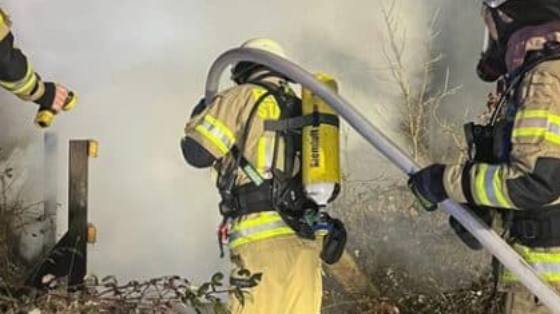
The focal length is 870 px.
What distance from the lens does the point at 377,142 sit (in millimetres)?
3530

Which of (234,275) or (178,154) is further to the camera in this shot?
(178,154)

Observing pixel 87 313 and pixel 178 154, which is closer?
pixel 87 313

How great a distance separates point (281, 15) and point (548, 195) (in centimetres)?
628

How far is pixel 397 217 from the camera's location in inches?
268

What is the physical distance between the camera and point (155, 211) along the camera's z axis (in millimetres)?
7270

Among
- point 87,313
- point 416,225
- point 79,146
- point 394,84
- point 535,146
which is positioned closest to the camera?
point 535,146

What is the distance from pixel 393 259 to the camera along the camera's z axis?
6095mm

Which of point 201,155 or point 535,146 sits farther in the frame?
point 201,155

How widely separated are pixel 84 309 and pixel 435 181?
170cm

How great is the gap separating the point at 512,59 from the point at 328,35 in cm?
584

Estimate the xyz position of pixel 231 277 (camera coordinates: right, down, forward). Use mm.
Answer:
(-219, 545, 3981)

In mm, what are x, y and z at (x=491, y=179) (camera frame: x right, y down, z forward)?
(708, 75, 2974)

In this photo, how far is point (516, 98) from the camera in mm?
3064

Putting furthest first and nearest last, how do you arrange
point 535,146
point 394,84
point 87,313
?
point 394,84
point 87,313
point 535,146

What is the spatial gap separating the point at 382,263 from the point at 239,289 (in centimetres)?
233

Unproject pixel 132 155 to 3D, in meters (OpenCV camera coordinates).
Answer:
(-1.25, -0.01, 7.40)

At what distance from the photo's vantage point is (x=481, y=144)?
3.27 m

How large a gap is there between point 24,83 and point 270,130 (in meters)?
1.12

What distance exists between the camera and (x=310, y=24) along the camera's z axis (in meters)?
9.01

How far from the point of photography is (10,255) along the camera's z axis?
5.56 meters

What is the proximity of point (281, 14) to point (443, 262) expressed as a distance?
372cm

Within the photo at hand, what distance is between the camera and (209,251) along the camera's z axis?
738 centimetres
